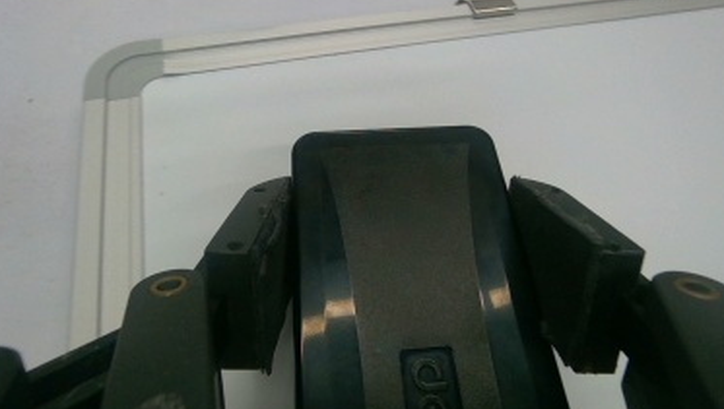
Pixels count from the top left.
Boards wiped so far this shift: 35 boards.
[request] distance between the eraser located at (402,282) and pixel (365,80) (metres)?
[reply] 0.095
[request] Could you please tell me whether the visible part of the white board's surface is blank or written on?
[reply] Blank
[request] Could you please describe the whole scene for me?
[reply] Two dark gripper jaws are on either side of a black, rounded object with a raised logo near the bottom of the view. Behind it is a blank white board with a pale frame and a grey corner piece, set against a plain light background. A small metal clip can be seen at the top edge of the frame.
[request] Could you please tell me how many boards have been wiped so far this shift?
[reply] 35 boards
[request] What's the depth of pixel (666,202) in this frame (metres)?
[reply] 0.141
[request] Give me the range from the camera to the eraser located at (402,282). Report lengths in metres.
[reply] 0.078
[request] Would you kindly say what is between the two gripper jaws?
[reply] A black object with rounded corners
